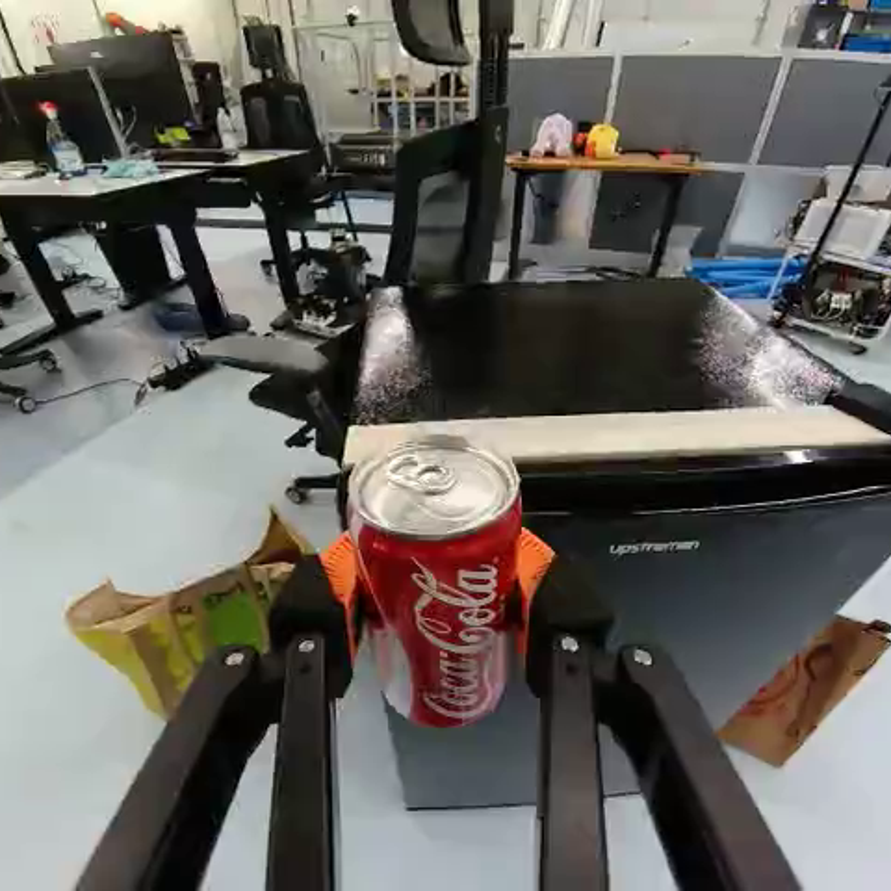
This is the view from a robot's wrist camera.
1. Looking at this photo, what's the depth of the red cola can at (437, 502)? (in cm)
13.9 cm
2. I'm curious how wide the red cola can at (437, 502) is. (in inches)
2.0 in
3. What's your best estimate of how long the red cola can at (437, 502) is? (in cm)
11.4 cm
